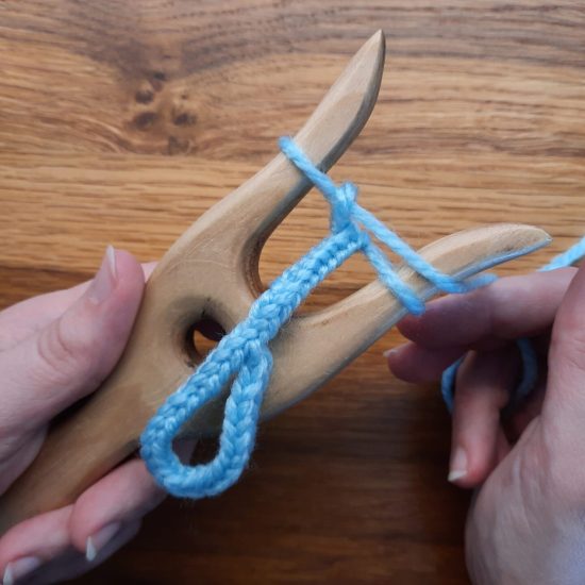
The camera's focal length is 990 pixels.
A grasp on the blue yarn at (262, 329) requires a jaw opening of about 0.8cm.
Judging by eye, the blue yarn at (262, 329) is 25.8cm from the camera.
